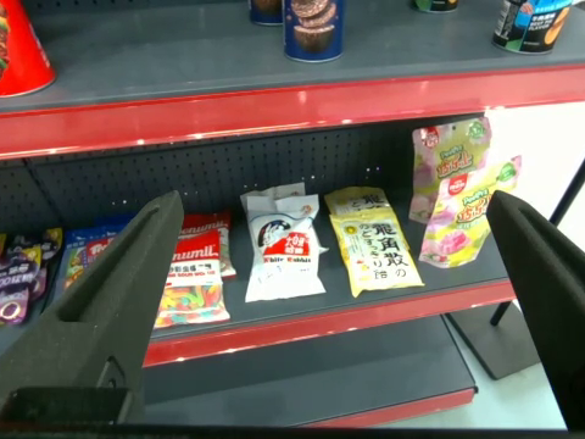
The spot at pixel (141, 120) has a depth from the camera of 37.7 centimeters.
Of the spot at pixel (304, 311) and the spot at pixel (461, 407), the camera is farther from the spot at pixel (461, 407).
The camera is separated from the spot at pixel (260, 76) by 39.7 centimeters.
Taking depth into account, the spot at pixel (45, 50) and the spot at pixel (141, 120) are 20.2 centimeters apart.
The camera sees the spot at pixel (45, 50) at a depth of 46.9 centimeters.
Looking through the camera, the spot at pixel (94, 246) is about 77.5 centimeters away.
The distance of the spot at pixel (333, 167) from the spot at pixel (461, 407) is about 93.3 centimeters.
Going straight from the spot at pixel (304, 311) to the spot at pixel (260, 76) covers 44.0 centimeters.
